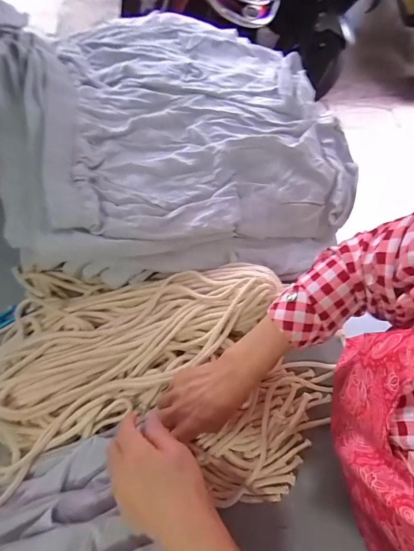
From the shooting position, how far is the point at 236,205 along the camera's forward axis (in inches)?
19.22

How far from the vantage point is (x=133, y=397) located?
1.289 ft

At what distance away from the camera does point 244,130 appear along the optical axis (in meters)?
0.521

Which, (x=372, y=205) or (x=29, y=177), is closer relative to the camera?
(x=29, y=177)

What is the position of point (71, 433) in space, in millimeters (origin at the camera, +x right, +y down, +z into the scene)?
(-154, 180, 365)

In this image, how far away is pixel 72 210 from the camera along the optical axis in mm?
418

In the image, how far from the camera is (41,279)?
49.8 centimetres

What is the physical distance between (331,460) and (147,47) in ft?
2.331

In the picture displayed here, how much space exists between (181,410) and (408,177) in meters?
1.933

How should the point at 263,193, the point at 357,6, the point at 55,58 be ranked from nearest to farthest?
the point at 263,193, the point at 55,58, the point at 357,6

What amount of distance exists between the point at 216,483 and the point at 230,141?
0.474 m

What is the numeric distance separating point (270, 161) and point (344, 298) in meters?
0.262

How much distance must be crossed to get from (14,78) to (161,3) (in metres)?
1.336

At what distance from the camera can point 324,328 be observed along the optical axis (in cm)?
34.5

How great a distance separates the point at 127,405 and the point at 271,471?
0.655ft

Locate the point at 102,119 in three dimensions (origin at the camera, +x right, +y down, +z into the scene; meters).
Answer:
(-0.151, -0.225, 0.494)

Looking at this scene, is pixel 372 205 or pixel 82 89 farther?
pixel 372 205

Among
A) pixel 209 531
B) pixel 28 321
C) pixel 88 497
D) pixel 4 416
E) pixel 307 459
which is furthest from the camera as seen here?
pixel 28 321

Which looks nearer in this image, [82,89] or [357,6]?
[82,89]

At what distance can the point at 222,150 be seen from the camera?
1.629 ft

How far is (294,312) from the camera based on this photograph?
340 mm

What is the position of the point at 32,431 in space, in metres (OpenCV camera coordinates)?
(-0.203, 0.183, 0.377)

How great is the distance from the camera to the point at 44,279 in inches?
19.58
